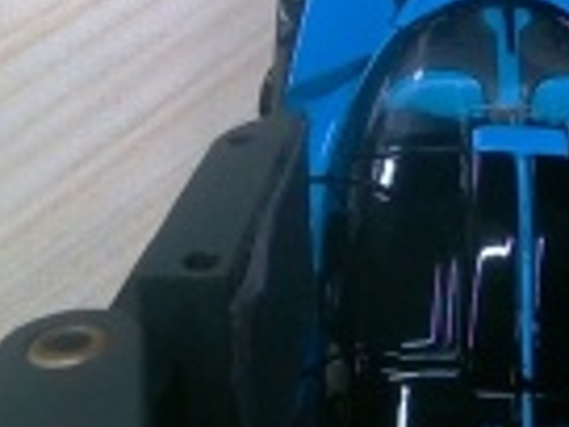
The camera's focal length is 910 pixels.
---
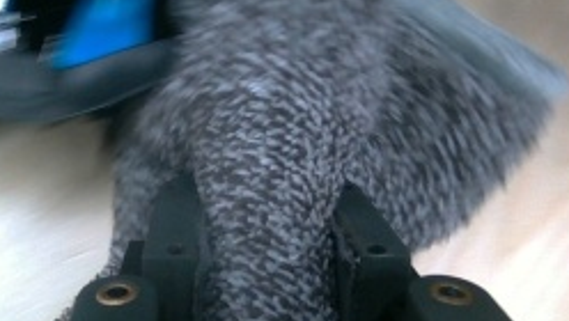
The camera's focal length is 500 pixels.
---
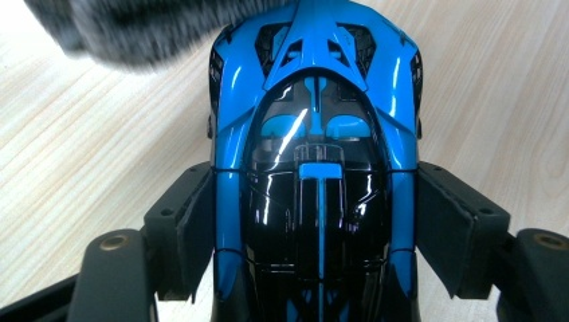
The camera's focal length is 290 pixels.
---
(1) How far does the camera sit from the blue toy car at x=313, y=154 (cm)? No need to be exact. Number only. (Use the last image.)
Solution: 8
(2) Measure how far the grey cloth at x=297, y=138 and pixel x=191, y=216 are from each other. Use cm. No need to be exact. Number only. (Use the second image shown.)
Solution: 2
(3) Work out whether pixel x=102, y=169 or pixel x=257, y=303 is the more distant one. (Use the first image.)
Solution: pixel x=102, y=169
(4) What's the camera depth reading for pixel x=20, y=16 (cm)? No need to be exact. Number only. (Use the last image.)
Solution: 22
